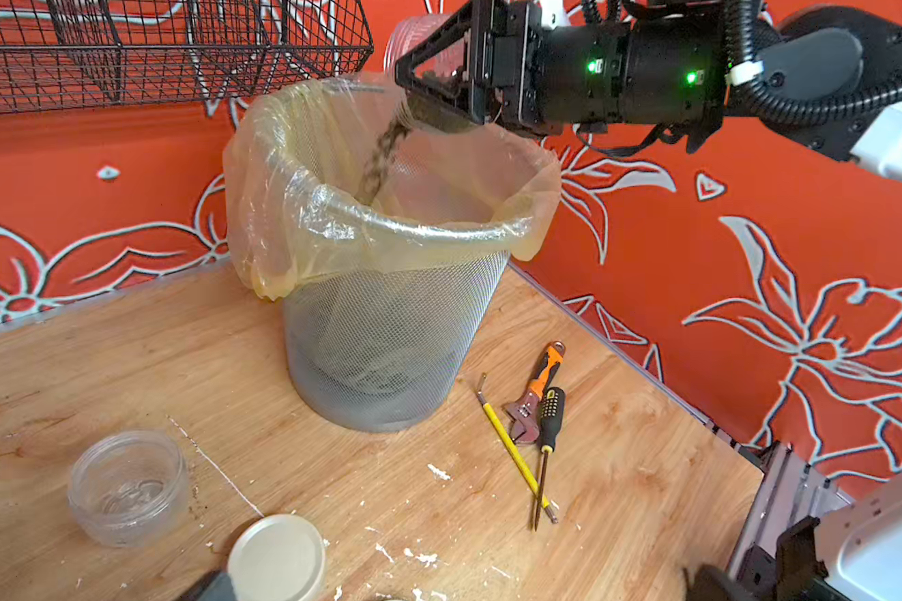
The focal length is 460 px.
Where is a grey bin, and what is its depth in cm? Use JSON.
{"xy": [382, 344], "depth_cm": 45.4}
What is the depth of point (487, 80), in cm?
31.0
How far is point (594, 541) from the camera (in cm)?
51.5
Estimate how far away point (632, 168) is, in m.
0.726
